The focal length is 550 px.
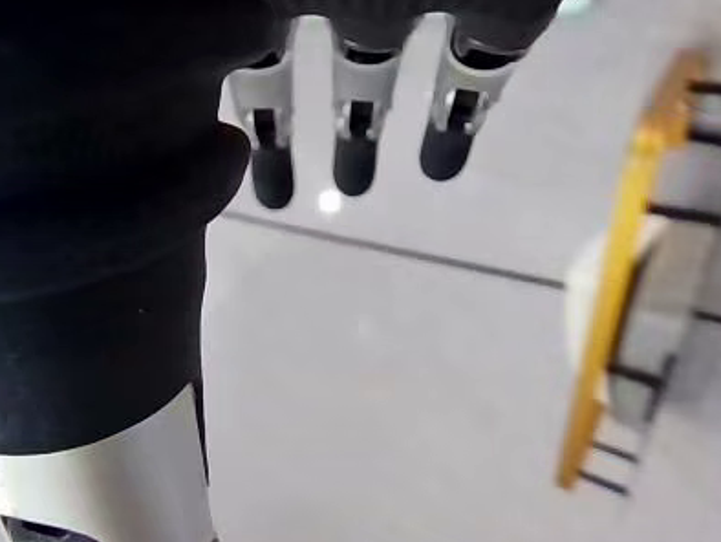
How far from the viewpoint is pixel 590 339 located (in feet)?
1.059

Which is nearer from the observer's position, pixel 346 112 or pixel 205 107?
pixel 205 107

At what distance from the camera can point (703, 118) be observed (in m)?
0.317

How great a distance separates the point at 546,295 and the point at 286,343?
1.285ft

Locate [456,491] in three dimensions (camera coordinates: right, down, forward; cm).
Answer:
(12.5, 28.9, 72.8)

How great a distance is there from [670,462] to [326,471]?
52.6 cm

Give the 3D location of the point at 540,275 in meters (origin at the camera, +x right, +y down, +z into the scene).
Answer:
(0.144, 0.004, 0.447)

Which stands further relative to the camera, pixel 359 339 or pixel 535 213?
pixel 359 339

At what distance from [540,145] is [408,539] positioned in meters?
0.727

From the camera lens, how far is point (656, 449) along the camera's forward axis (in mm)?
493

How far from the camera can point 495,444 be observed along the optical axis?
61.9 cm

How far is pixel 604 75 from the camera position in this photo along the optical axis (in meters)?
0.335

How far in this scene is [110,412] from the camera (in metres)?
0.062

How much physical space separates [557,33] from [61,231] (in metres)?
0.346

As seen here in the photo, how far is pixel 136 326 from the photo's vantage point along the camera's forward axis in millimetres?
60

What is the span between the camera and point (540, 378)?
520mm

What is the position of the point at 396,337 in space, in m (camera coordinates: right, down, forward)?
(0.038, 0.073, 0.602)

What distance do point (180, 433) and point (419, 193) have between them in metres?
0.407

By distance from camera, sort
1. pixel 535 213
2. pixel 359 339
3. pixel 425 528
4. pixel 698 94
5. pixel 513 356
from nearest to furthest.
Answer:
pixel 698 94, pixel 535 213, pixel 513 356, pixel 359 339, pixel 425 528

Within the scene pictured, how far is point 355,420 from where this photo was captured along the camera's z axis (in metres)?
0.757

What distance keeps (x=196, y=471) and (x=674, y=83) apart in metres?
0.337

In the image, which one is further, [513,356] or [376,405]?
[376,405]

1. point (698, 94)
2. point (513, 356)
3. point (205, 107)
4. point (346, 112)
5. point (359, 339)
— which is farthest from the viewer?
point (359, 339)
